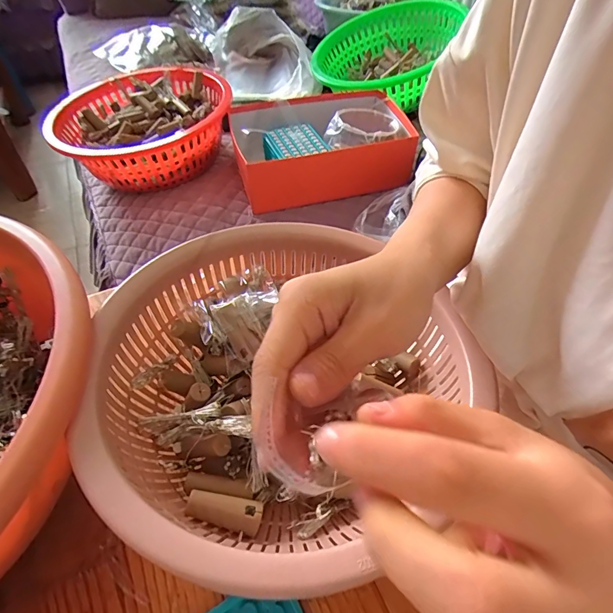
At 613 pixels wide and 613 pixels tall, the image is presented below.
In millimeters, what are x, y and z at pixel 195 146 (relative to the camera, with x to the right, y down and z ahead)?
(-193, -278, 707)

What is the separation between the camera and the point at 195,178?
2.526 feet

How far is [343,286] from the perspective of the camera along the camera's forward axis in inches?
6.90

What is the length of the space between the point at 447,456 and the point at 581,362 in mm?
152

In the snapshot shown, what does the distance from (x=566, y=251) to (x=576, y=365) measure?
0.060 meters

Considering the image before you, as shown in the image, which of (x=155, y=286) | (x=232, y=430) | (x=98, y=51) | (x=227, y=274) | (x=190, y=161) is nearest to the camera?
(x=232, y=430)

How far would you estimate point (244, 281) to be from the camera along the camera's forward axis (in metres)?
0.401

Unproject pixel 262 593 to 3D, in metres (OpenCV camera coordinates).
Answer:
(-0.021, 0.138, 0.196)

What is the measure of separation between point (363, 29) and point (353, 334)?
1.080m

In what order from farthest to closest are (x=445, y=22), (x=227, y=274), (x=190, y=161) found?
(x=445, y=22), (x=190, y=161), (x=227, y=274)

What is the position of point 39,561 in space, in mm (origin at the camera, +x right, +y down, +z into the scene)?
(-200, 191, 306)

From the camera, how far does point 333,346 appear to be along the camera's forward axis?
0.169 meters

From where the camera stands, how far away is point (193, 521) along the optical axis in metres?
0.274

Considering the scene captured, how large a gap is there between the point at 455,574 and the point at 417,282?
0.127m

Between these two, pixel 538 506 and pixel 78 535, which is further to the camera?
pixel 78 535

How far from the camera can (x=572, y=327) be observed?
0.211 meters

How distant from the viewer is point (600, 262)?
19.7 centimetres

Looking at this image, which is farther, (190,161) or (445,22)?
(445,22)

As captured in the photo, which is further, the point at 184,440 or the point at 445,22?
the point at 445,22

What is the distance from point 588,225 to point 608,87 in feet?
0.207

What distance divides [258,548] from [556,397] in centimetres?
20.7

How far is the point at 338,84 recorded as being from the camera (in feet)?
2.853

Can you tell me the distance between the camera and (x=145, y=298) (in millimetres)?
332
